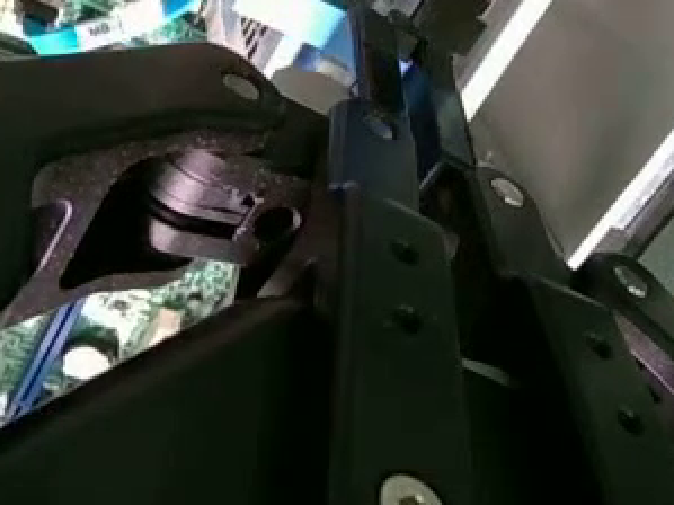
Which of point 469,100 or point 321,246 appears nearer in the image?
point 321,246

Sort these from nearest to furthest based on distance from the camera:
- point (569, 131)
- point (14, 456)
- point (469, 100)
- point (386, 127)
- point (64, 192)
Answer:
point (14, 456)
point (64, 192)
point (386, 127)
point (469, 100)
point (569, 131)

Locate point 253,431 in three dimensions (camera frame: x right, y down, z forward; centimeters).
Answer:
(-0.7, 1.5, 7.7)

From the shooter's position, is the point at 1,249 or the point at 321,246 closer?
the point at 1,249

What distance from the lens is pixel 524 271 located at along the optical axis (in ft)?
0.366

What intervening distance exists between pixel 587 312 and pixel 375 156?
0.032 meters

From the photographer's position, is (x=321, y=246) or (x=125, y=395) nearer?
(x=125, y=395)

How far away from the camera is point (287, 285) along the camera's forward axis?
10.2 centimetres

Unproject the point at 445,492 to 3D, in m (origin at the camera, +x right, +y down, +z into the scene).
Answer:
(0.008, 0.018, 0.071)

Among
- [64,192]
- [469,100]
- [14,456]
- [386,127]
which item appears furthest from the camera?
[469,100]

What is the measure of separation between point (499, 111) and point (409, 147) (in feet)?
0.589

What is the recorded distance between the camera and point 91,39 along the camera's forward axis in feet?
0.834

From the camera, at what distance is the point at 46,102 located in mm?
89

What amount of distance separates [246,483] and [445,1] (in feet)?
0.409

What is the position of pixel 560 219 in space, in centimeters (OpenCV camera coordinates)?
(6.1, -0.9, 24.6)

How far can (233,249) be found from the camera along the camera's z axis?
114mm

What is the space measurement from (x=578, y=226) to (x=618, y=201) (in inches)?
1.66

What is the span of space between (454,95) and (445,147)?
0.017 meters

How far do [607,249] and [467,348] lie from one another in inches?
4.05

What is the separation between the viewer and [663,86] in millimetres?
223

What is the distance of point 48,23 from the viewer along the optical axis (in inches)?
11.37

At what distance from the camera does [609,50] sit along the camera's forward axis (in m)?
0.249

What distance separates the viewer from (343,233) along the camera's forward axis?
0.094 m
